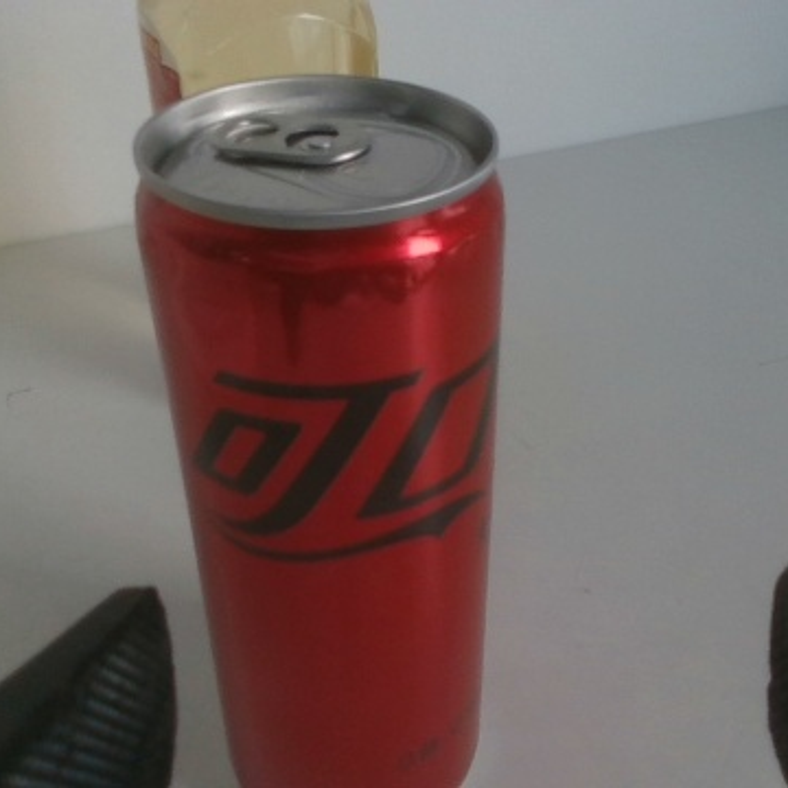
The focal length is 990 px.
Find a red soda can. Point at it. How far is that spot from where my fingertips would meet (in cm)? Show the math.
Where the fingertips would meet: at (477, 653), depth ≈ 11.9 cm
Red soda can: at (320, 195), depth ≈ 13.1 cm
Ahead = object depth − fingertip depth = 13.1 − 11.9 = 1.2 cm
Right of the fingertips ≈ -2.0 cm
Down from the fingertips ≈ -5.7 cm
Distance = √(ahead² + right² + down²) = √(1.2² + (-2.0)² + (-5.7)²) = 6.2 cm
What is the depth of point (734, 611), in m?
0.268
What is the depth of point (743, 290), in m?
0.430
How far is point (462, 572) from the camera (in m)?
0.184
